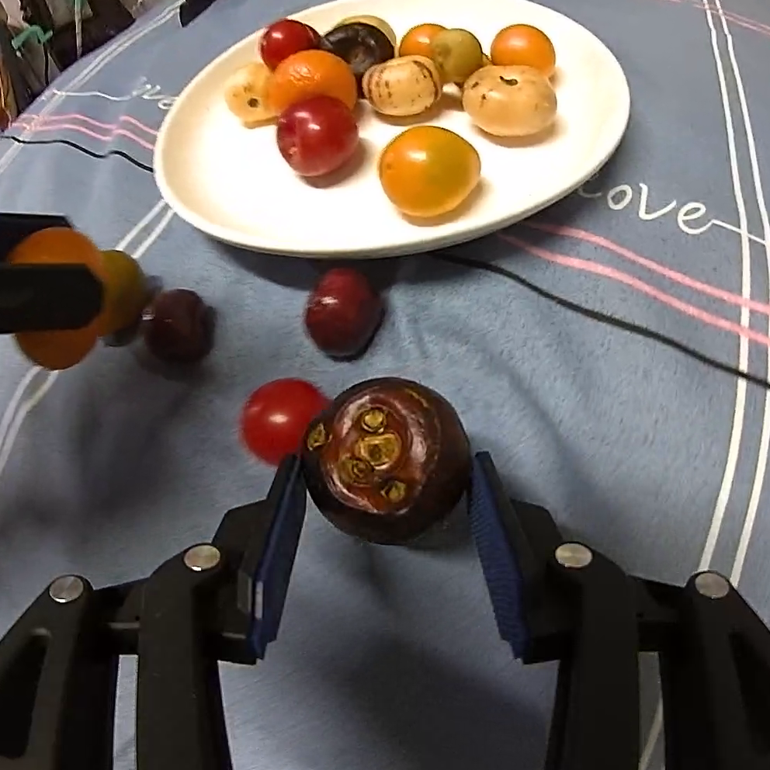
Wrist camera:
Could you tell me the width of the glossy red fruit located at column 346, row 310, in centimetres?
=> 2.6 cm
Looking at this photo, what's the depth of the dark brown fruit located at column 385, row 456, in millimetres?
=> 109 mm
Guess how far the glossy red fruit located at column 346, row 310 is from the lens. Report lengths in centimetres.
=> 16.4 cm
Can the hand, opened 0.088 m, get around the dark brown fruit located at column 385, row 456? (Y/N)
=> Y
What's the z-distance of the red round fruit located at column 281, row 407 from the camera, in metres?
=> 0.147 m
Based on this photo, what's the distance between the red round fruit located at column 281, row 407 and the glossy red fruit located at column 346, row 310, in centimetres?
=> 4.1 cm
